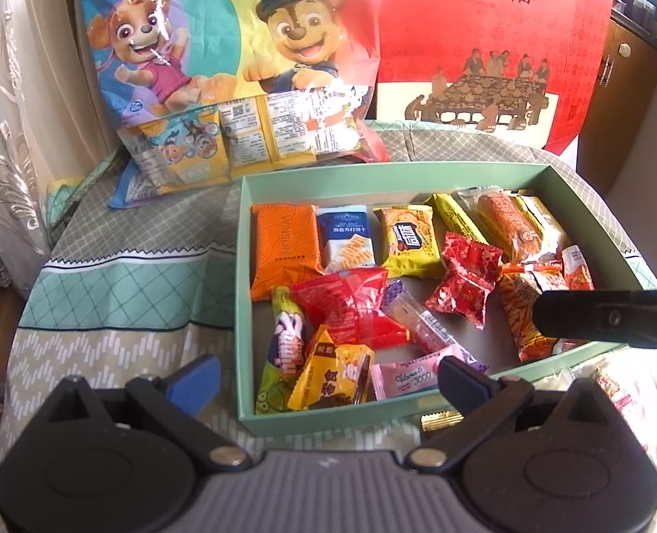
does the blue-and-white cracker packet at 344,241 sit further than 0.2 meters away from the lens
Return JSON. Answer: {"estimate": true}
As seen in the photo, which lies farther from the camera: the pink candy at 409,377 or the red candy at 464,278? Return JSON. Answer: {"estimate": "red candy"}
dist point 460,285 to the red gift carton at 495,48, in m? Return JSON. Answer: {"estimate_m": 0.402}
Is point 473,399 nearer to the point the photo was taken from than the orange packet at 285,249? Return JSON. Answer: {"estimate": true}
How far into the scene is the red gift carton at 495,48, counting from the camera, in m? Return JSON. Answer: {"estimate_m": 0.402}
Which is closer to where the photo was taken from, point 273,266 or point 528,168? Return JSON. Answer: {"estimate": "point 273,266"}
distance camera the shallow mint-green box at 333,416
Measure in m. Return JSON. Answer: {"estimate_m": 0.194}
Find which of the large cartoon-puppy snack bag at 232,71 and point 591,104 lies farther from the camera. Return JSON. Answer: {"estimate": "point 591,104"}
